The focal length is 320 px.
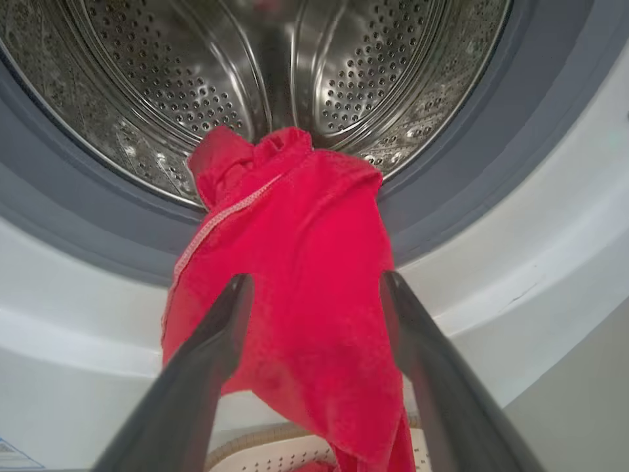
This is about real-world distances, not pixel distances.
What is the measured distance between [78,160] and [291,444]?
12.08 inches

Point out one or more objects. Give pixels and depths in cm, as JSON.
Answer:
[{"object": "steel drum", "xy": [354, 65], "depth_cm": 41.7}]

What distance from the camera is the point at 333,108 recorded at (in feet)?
1.487

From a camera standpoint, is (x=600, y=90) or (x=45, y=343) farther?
(x=45, y=343)

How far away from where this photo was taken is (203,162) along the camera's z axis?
222 millimetres

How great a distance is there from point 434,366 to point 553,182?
16.7 cm

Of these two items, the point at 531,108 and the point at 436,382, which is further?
the point at 531,108

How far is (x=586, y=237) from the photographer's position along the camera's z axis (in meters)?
0.197

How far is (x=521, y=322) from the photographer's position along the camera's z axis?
242 millimetres

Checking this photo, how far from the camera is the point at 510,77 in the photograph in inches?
6.43

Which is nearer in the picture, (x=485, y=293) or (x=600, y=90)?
(x=600, y=90)

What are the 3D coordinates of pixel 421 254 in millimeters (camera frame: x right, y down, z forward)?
(69, 12, 206)

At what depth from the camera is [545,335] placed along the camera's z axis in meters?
0.264

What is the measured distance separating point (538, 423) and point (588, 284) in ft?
1.198

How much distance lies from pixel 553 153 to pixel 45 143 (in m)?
0.287

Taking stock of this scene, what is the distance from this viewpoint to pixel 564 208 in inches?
7.53

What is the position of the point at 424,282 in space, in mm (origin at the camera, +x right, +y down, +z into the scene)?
(77, 33, 226)

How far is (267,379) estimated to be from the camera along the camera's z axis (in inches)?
6.96
